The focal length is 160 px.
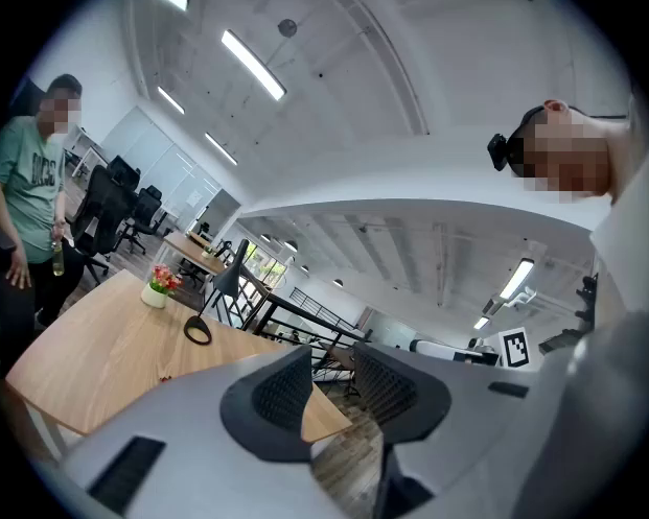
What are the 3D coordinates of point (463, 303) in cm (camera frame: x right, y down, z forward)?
(433.2, 135.2, 384.3)

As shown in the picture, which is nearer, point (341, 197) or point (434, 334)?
point (341, 197)

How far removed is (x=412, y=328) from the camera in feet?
17.112

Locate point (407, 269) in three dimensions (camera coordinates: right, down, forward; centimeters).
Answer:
(253.3, 31.4, 449.4)

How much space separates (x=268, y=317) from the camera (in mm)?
1525

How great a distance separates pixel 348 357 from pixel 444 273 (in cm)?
320.5

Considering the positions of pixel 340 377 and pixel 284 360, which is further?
pixel 340 377

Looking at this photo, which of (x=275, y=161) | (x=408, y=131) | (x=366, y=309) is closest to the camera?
(x=408, y=131)

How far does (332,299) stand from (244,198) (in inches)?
209.34

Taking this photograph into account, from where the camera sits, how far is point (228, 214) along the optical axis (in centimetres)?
481.3

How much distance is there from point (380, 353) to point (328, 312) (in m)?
6.928

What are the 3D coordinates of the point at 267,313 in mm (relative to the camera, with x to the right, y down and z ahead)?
(-594, 558, 1525)

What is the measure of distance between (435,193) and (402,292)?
5780 millimetres

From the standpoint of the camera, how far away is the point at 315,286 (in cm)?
722.2

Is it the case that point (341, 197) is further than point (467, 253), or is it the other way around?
point (467, 253)

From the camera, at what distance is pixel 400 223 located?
3145 millimetres

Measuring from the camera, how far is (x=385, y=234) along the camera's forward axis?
3.818 meters

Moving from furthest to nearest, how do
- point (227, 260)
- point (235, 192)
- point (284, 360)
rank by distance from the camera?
point (235, 192) → point (227, 260) → point (284, 360)

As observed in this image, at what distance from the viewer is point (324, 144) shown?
267.8 centimetres

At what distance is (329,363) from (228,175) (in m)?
5.796

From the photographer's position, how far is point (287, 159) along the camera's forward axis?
11.911 feet

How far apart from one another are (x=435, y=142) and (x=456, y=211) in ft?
3.673

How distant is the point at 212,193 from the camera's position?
424.1cm
